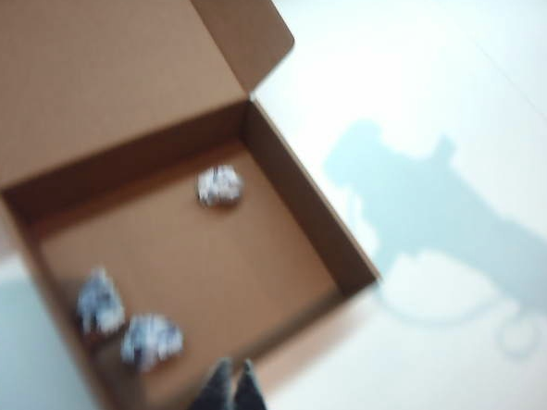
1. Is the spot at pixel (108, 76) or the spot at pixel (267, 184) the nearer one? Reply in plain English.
The spot at pixel (108, 76) is closer.
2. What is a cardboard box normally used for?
It is normally used for storing, packing or shipping things.
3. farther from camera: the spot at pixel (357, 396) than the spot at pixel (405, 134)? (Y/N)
N
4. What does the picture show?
A blurry view of an open cardboard box holding three crumpled whitish-grey lumps, on a white surface with a shadow cast to its right.
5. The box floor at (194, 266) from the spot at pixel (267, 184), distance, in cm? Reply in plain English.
My estimate is 10.1 cm.
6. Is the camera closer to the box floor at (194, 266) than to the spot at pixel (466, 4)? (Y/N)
Y
